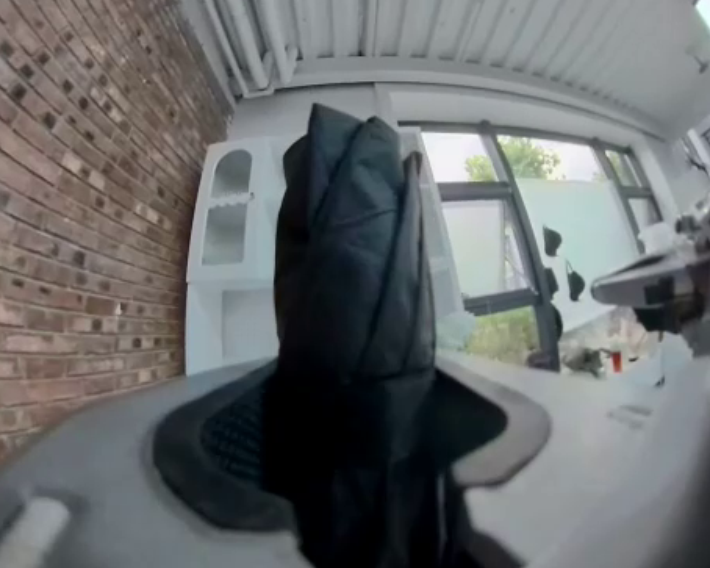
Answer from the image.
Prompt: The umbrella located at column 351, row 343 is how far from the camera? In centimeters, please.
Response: 8.5 cm.

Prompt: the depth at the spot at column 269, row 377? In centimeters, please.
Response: 9.5 cm.

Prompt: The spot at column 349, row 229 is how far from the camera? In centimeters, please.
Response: 8.7 cm.

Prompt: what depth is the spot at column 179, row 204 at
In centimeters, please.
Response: 82.7 cm.

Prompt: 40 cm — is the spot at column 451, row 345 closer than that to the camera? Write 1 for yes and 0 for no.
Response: 0

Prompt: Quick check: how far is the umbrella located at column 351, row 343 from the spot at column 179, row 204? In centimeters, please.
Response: 111.8 cm.

